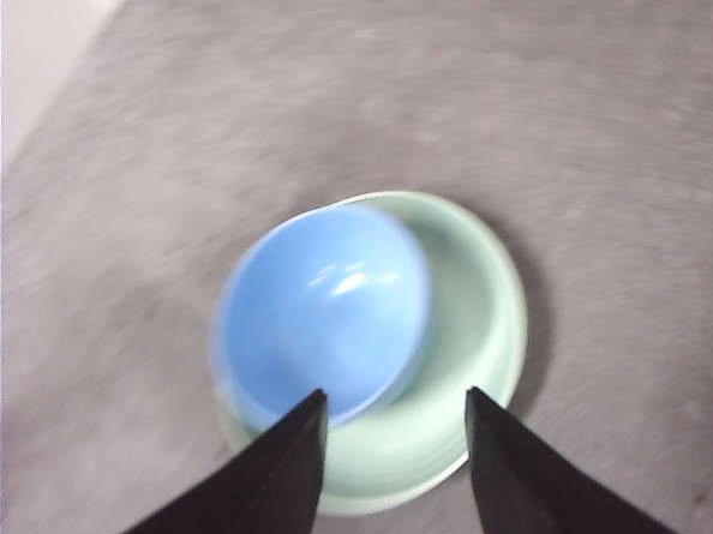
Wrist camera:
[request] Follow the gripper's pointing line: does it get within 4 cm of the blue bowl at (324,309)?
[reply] nope
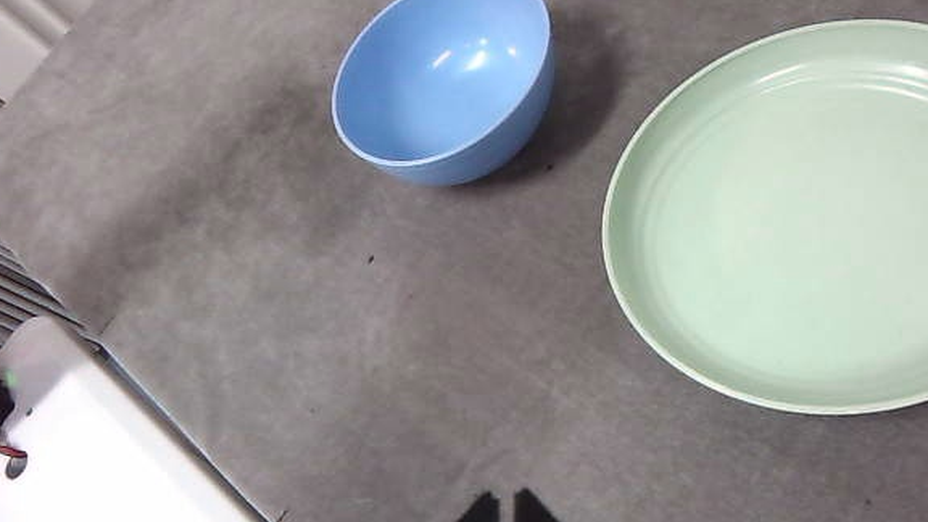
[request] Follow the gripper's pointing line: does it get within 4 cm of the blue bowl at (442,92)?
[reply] nope
